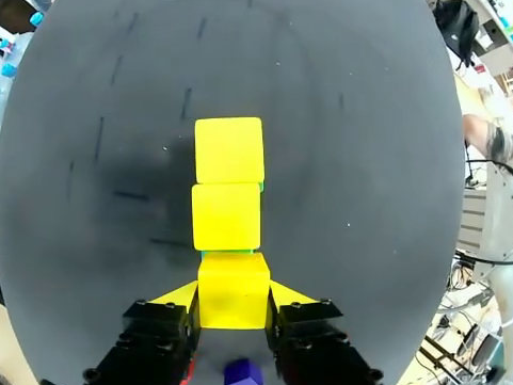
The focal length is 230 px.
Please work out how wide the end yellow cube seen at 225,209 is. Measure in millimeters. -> ~29 millimeters
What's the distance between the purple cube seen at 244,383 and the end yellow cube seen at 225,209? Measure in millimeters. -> ~190 millimeters
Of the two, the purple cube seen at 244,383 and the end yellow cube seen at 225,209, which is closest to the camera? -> The end yellow cube
